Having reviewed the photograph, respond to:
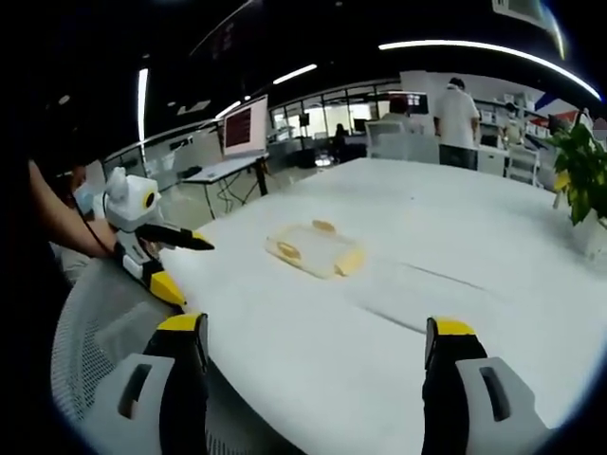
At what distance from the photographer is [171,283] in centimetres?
18.6

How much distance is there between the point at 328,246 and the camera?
0.36m

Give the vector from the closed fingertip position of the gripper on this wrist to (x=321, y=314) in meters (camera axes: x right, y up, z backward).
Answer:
(0.001, -0.052, -0.117)

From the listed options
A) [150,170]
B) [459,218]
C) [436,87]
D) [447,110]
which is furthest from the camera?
[150,170]

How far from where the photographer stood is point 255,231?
0.49 metres

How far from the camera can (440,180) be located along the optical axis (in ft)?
2.14

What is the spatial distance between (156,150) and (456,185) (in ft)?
20.65

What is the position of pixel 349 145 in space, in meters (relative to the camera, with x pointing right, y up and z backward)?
(0.930, 2.082, -4.530)

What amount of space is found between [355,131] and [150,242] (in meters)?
5.44

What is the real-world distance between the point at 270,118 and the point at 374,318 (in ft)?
19.73

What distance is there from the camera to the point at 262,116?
66.7 cm

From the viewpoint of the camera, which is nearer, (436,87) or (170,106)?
(436,87)

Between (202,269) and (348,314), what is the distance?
307 millimetres

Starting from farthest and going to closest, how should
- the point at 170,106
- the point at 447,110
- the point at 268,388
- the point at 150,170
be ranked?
the point at 150,170
the point at 170,106
the point at 447,110
the point at 268,388

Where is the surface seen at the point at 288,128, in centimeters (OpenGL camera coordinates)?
(-61.5, 282.5, -501.2)

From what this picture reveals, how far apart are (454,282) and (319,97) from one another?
19.223 ft

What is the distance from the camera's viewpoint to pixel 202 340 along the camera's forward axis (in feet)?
0.26

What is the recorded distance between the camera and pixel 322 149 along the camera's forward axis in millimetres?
4891

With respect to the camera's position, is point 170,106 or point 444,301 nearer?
point 444,301

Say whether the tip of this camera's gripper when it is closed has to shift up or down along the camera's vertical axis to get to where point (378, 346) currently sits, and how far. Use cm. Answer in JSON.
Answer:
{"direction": "down", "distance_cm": 7.3}

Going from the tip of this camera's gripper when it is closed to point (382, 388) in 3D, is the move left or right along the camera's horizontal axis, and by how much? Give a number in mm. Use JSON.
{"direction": "right", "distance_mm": 59}

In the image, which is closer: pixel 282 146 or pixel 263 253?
pixel 263 253

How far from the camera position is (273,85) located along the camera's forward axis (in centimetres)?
464.5

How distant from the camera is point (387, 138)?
1.30 metres

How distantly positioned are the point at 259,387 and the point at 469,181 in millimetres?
904

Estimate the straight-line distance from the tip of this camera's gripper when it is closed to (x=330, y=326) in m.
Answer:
0.12

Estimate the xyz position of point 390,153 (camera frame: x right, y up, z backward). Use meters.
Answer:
(0.580, 0.573, -1.322)
